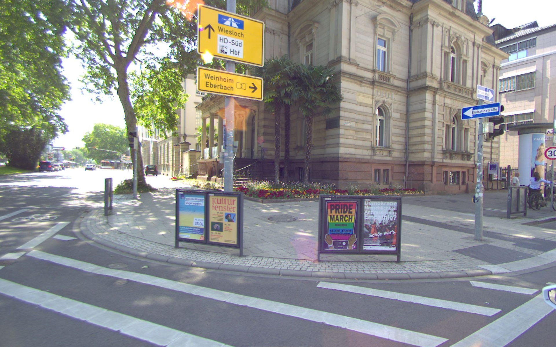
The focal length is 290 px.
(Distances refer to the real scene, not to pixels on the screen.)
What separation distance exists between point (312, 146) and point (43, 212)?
13574mm

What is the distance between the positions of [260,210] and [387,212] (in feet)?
16.6

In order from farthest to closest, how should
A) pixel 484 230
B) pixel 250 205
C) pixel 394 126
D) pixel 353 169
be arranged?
pixel 394 126 → pixel 353 169 → pixel 250 205 → pixel 484 230

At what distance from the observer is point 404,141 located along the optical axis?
1928 cm

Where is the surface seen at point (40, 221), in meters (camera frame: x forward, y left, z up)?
(7.42, 6.24, -1.14)

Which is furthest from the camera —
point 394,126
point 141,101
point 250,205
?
point 141,101

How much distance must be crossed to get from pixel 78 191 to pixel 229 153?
37.4 feet

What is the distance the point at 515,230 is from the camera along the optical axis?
7.80m

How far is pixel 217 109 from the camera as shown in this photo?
69.9 ft

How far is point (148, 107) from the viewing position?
23081 mm

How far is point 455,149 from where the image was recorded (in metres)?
19.8

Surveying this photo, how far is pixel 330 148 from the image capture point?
1661 cm

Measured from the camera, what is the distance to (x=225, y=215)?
520 cm

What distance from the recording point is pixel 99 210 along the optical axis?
894 centimetres

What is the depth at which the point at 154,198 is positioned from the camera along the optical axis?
12343 millimetres

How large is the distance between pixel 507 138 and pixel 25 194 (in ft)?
147

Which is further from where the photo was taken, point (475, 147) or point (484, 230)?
point (475, 147)

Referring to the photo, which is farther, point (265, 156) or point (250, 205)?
point (265, 156)

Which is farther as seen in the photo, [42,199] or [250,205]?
[42,199]

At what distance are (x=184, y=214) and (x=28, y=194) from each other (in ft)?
39.2

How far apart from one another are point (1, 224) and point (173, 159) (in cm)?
3068

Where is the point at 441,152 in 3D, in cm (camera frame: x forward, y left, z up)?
(1928, -1088, 150)

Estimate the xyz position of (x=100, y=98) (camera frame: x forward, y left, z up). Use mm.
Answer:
(21488, 13538, 5572)
